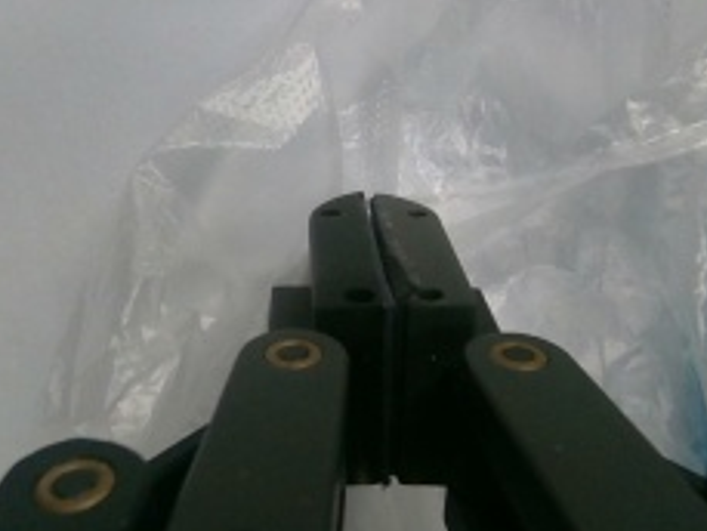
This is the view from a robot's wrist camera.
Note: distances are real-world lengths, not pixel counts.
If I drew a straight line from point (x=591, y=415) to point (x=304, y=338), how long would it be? Approx. 3.2 centimetres
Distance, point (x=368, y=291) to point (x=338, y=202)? Approx. 3.2 centimetres
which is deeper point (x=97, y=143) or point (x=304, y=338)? Point (x=97, y=143)
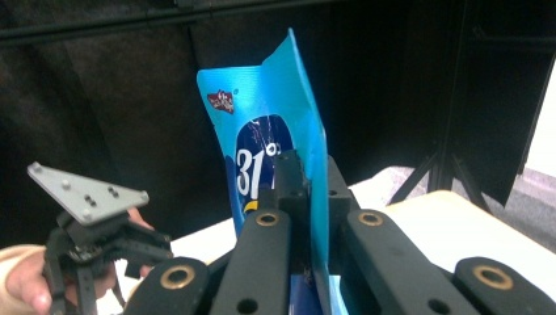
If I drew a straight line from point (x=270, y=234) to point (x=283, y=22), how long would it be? Approx. 107.1 centimetres
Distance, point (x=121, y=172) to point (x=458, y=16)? Approx. 139.5 centimetres
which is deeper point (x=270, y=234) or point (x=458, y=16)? Point (x=458, y=16)
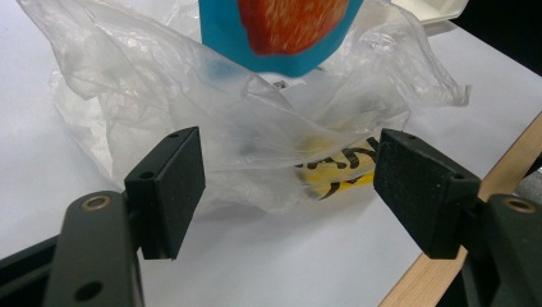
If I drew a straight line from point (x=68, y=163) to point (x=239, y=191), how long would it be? Approx. 11.8 centimetres
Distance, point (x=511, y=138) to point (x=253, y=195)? Approx. 34.7 centimetres
